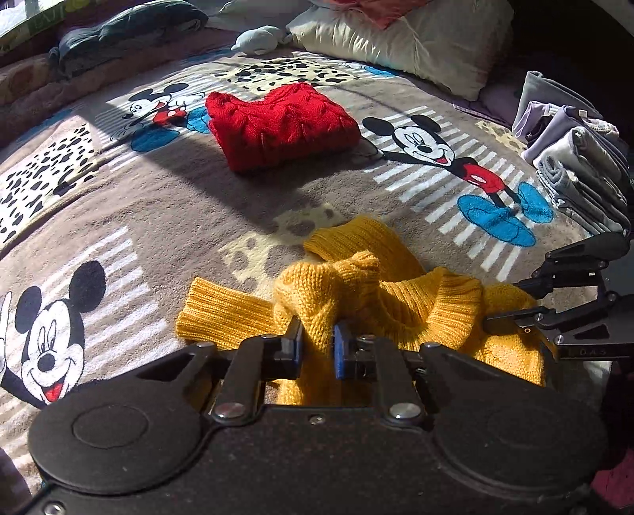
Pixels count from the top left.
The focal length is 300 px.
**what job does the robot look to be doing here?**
It looks to be handling clothes on a bed, probably to fold them.

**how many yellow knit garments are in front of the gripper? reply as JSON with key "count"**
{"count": 1}

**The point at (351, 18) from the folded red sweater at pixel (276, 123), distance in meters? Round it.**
Around 0.60 m.

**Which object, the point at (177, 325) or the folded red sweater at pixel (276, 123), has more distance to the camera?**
My answer is the folded red sweater at pixel (276, 123).

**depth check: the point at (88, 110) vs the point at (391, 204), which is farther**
the point at (88, 110)

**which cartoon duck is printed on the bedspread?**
Not a duck, it's Mickey Mouse.

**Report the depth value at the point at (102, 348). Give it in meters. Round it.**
Close to 0.21 m.

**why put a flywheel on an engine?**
It stores rotational energy to smooth out the uneven power pulses.

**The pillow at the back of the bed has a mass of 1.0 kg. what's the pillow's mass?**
The pillow's mass is 1.0 kg.

